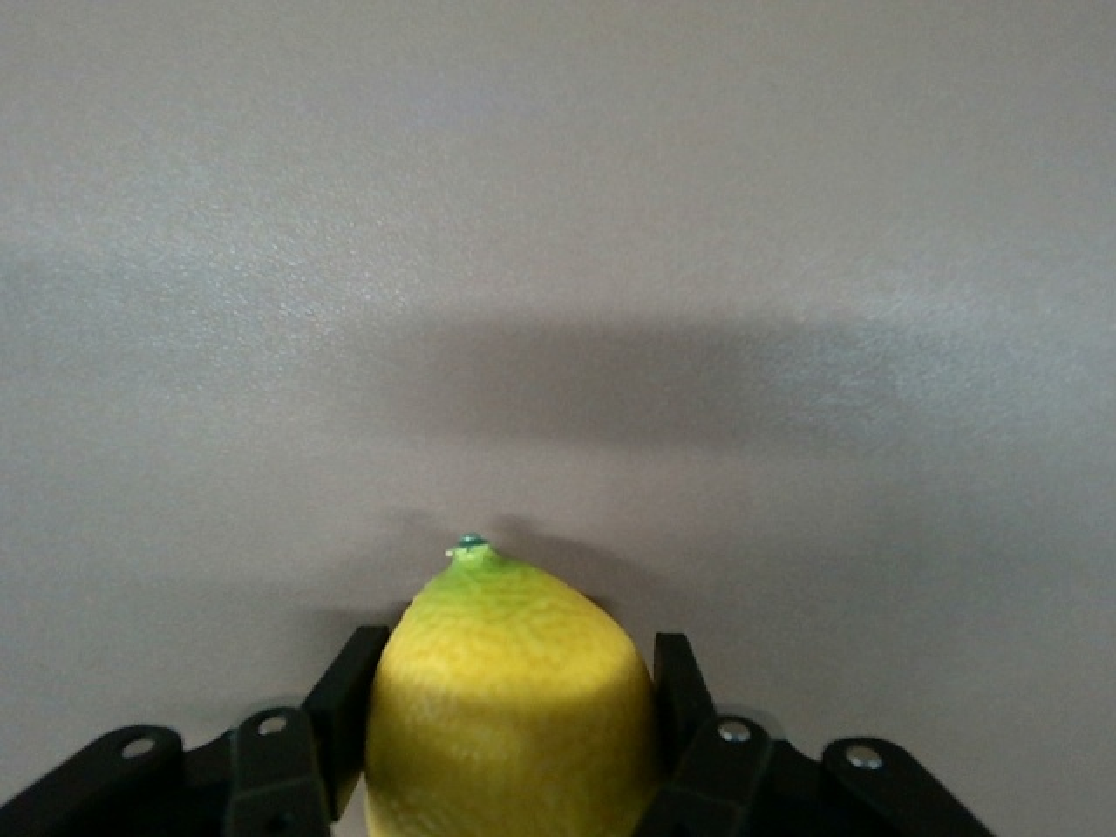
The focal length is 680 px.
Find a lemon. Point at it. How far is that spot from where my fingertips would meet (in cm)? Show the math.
Where the fingertips would meet: at (521, 681), depth ≈ 16.4 cm
Lemon: at (513, 710), depth ≈ 11.9 cm
Ahead = object depth - fingertip depth = 11.9 - 16.4 = -4.5 cm
Right of the fingertips ≈ 0.2 cm
Down from the fingertips ≈ -1.2 cm
Distance = √(ahead² + right² + down²) = √((-4.5)² + 0.2² + (-1.2)²) = 4.7 cm
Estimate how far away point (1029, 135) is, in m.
0.159
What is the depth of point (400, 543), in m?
0.159
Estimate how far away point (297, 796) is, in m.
0.093
